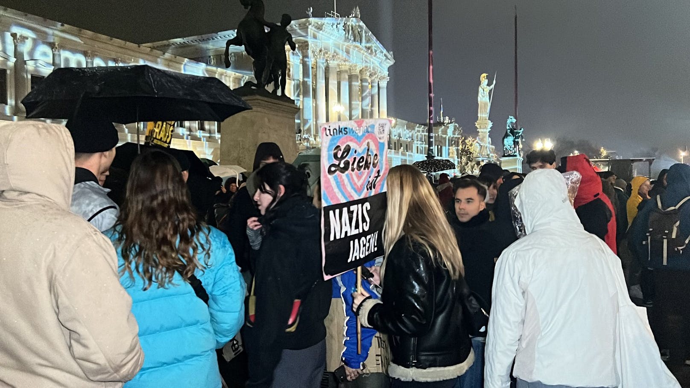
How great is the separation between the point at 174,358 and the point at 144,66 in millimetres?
2446

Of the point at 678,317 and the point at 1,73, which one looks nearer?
the point at 678,317

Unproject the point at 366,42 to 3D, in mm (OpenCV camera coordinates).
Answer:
(2481, -17152, 59250)

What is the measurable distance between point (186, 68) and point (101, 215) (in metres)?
37.7

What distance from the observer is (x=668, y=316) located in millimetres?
5328

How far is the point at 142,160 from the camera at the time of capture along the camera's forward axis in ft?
7.90

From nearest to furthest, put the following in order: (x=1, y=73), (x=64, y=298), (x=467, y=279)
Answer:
(x=64, y=298)
(x=467, y=279)
(x=1, y=73)

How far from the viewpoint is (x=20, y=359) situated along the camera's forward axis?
5.47 ft

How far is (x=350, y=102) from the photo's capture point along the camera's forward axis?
193ft

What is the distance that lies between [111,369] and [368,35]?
6049cm

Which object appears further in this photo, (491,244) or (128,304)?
(491,244)

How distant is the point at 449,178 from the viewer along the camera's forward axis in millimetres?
8523

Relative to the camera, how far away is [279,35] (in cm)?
1120

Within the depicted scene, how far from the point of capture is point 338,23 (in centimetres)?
5291

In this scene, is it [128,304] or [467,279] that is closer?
[128,304]

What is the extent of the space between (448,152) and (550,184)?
7310 cm

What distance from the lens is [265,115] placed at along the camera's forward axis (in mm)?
9453

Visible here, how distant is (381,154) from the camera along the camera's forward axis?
319 centimetres

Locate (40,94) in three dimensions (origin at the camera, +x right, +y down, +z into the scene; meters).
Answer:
(-2.34, -0.77, 4.03)

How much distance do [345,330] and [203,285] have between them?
1046 mm

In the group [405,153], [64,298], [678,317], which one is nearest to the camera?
[64,298]

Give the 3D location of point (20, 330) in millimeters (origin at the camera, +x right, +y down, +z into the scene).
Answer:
(-1019, 429, 1649)

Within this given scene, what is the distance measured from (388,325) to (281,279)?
599mm
